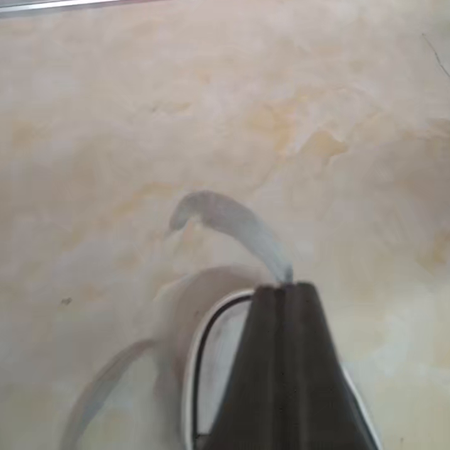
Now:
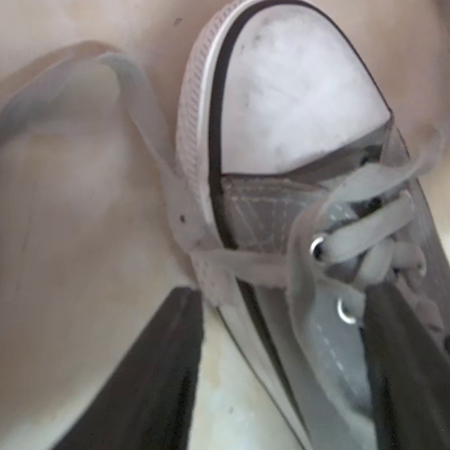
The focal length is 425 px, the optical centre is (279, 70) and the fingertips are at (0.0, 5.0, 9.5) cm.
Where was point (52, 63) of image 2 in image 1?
[120, 359]
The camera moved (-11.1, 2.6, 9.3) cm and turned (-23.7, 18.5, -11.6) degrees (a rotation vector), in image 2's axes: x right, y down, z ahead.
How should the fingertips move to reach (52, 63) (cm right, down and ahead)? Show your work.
Match in image 1: (120, 359)
Lens distortion: small
Without the rotation = (120, 359) rotated by (23.7, -18.5, 11.6) degrees = (-62, 130)
Parallax in x = -62 - 52 = -114 px
Pixels from centre = -62 - 279 = -341 px
Depth = (focal length * move right - pixels from centre * move ahead) / parallax = (425 * (-11.1) - (-341) * 9.3) / (-114) = (-4717.5 - (-3171.3)) / (-114) = -1546.2 / (-114) = 13.6 cm
Right of the camera = (x - centre x) * depth / focal length = (52 - 279) * 13.6 / 425 = -7.3 cm
Down from the camera = (y - centre y) * depth / focal length = (63 - 70) * 13.6 / 425 = -0.2 cm
From the fingertips = (right, down, depth) - fingertips = (-7.3, -0.2, 13.6) - (0.0, 5.0, 9.5) = (-7.3, -5.2, 4.1) cm
Would closing now pinch that exact spot? no
